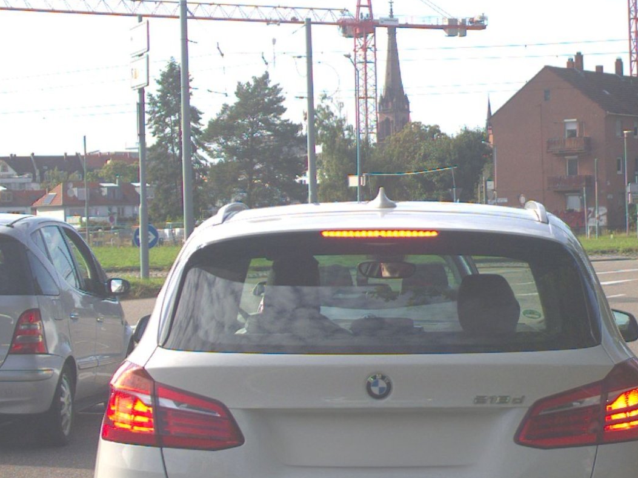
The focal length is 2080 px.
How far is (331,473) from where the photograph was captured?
231 inches

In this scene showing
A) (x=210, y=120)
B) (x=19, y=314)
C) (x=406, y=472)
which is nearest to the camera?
(x=406, y=472)

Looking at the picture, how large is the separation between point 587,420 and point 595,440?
65mm

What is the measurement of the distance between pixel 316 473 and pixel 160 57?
32.5m

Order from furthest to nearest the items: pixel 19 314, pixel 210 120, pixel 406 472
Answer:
1. pixel 210 120
2. pixel 19 314
3. pixel 406 472

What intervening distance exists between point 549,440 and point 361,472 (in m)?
0.54

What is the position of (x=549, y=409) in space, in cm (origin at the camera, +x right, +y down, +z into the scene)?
(65, 48, 585)

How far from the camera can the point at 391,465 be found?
19.2 feet

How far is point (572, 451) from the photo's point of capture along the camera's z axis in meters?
5.89

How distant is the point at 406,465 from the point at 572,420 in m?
0.49

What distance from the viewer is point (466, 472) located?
19.2 feet

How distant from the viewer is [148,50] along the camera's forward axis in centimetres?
3914

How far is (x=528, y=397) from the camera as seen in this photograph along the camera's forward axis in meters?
5.82

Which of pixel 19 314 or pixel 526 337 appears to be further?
pixel 19 314

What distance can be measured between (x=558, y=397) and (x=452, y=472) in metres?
0.37

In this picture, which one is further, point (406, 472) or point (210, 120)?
point (210, 120)

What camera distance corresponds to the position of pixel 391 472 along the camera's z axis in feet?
19.2

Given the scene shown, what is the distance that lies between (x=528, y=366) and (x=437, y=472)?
39 cm

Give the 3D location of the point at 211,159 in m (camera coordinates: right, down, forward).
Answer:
(-3.66, -2.70, 71.21)

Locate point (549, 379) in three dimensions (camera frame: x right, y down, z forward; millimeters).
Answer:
(649, 394, 5840)

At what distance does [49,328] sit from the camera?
44.3ft

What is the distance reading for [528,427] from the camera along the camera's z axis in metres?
5.84
